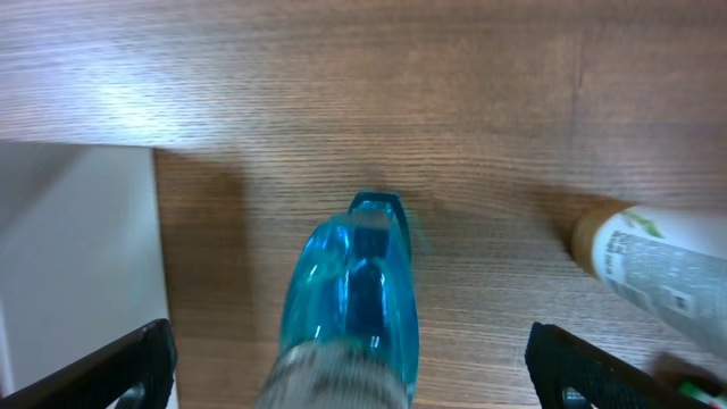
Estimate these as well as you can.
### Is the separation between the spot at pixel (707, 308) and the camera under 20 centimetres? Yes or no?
yes

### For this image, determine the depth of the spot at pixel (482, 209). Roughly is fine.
Maybe 22 centimetres.

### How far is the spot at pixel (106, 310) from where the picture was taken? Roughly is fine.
It's about 19 centimetres away.

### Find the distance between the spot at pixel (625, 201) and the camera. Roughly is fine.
The depth is 21 centimetres.

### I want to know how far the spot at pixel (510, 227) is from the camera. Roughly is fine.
22 centimetres from the camera.

